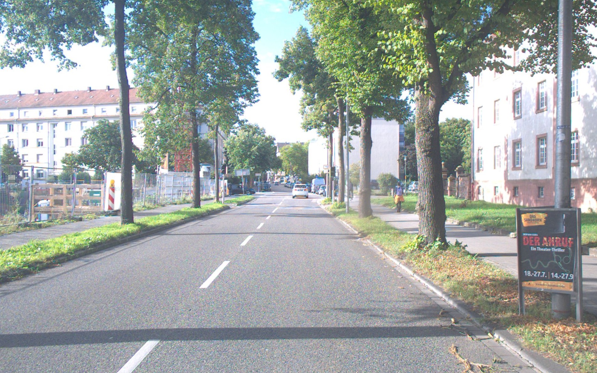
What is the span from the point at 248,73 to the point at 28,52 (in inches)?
576

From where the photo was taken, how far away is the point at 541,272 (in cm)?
615

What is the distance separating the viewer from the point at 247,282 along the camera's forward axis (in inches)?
342

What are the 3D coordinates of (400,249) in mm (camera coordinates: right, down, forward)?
(2165, 1267, 11598)

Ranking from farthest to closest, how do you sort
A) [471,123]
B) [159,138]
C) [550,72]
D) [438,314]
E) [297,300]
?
1. [471,123]
2. [159,138]
3. [550,72]
4. [297,300]
5. [438,314]

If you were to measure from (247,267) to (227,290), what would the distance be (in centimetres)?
235

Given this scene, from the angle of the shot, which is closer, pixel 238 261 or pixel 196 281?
pixel 196 281

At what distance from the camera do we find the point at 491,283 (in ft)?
25.8

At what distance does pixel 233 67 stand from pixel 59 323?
26862 millimetres

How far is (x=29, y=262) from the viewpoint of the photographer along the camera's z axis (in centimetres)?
1045

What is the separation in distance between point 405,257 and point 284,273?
2.77 m

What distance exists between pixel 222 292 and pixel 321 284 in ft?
5.50

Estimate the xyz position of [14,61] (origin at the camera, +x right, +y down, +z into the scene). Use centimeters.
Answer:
(-855, -359, 1666)

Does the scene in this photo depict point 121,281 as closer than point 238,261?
Yes

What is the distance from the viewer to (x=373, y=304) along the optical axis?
7.17 m

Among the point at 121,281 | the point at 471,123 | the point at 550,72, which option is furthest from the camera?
the point at 471,123

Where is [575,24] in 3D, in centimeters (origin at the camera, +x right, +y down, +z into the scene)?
(306, -171, 604)

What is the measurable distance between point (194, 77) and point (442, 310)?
23.6 meters

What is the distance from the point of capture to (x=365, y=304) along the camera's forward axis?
717 cm

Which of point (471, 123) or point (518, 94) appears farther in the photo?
point (471, 123)

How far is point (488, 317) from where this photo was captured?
6146 mm

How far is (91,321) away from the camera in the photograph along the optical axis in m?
6.29

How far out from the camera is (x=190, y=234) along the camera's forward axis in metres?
17.7
